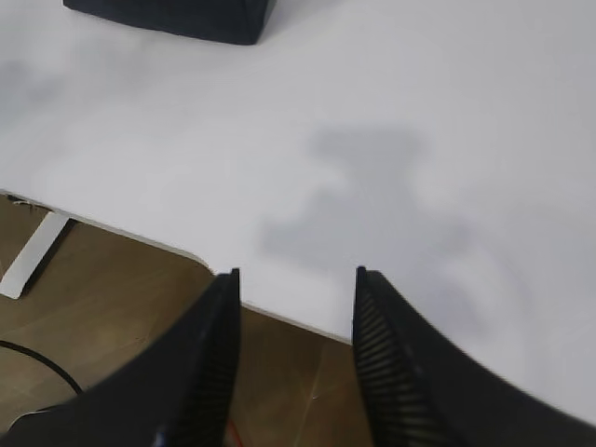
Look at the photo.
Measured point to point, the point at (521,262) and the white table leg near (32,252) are 122.9 cm apart.
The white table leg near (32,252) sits 122.1 cm from the camera.
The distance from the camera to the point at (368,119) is 45.5 cm.
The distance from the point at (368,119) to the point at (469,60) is 13.7 cm.
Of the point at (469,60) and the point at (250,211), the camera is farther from the point at (469,60).
